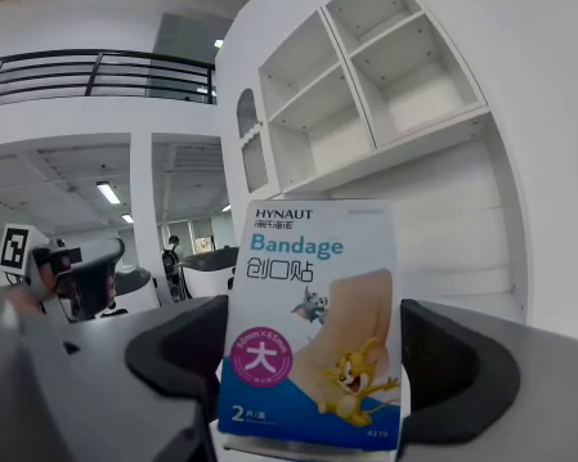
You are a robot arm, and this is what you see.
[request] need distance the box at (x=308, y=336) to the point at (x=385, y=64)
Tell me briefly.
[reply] Estimated: 0.752 meters.
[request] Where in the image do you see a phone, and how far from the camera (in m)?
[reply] There isn't a phone in this view.
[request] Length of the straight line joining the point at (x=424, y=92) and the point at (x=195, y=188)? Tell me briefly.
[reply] Straight line: 4.485 meters.
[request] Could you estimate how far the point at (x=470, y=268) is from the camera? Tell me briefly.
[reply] 0.494 meters or so.
